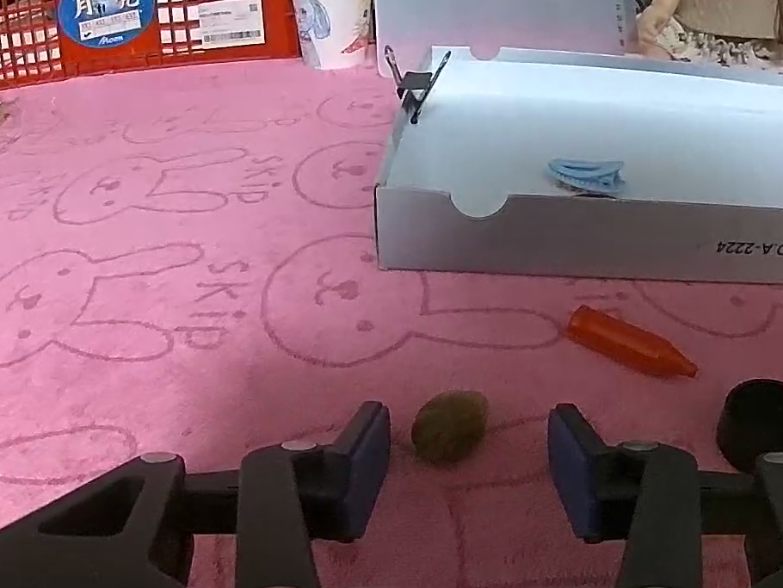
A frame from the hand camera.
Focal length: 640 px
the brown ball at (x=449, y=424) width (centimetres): 2
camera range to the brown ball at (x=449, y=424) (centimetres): 17
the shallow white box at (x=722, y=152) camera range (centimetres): 36
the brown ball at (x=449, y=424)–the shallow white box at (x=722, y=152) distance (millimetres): 268
